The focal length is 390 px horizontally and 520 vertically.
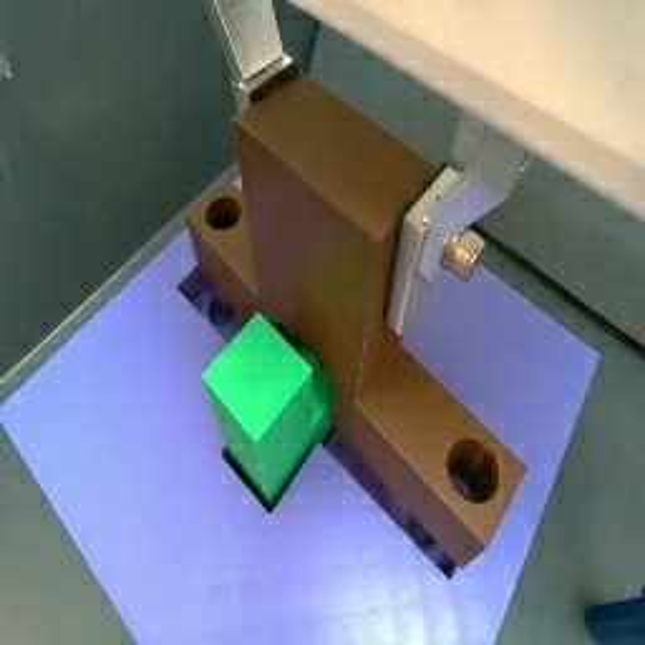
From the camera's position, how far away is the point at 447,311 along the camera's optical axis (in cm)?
22.9

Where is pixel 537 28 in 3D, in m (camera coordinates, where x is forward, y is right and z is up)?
(0.061, 0.035, 0.034)

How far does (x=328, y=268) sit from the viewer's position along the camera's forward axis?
0.415ft

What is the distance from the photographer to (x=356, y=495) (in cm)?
18.5

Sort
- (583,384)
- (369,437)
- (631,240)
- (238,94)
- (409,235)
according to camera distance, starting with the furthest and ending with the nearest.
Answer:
(631,240)
(583,384)
(369,437)
(238,94)
(409,235)

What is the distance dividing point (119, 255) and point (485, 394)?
265 mm

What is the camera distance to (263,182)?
0.428 ft

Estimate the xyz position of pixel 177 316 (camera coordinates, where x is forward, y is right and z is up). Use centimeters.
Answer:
(22.2, -7.8, 0.3)

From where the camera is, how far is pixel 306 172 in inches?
4.47

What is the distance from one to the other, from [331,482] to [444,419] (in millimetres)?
60

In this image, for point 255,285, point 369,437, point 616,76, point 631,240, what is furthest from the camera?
point 631,240

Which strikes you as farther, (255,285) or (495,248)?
(495,248)

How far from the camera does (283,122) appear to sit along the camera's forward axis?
0.409 feet

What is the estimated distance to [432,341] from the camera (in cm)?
22.0

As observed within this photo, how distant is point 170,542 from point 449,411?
0.128m

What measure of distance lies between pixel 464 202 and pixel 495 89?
0.108ft

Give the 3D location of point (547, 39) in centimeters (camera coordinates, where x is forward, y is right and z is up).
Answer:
(6.0, 3.6, 3.3)

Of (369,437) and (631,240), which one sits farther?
(631,240)

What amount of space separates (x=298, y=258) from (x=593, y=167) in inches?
3.60

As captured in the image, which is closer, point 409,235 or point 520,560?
point 409,235

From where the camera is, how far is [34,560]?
0.214m

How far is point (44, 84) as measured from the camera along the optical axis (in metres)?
0.232

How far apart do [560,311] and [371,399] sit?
0.216 meters
